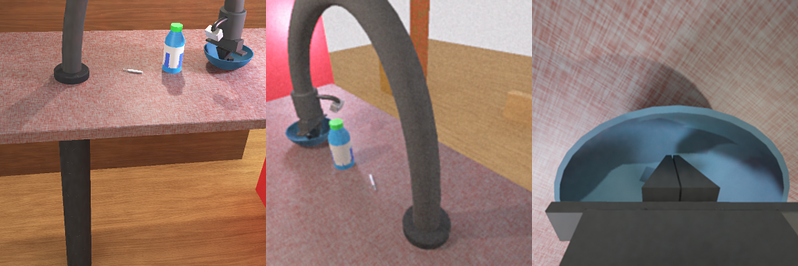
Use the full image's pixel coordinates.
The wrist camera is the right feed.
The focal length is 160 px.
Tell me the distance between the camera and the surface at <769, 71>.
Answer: 10.5 cm
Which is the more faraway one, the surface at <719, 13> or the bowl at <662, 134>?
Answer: the bowl at <662, 134>
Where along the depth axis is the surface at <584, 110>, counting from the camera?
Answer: 11.2 cm
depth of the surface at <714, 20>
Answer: 9.1 cm
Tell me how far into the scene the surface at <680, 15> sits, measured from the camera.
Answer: 8.9 cm
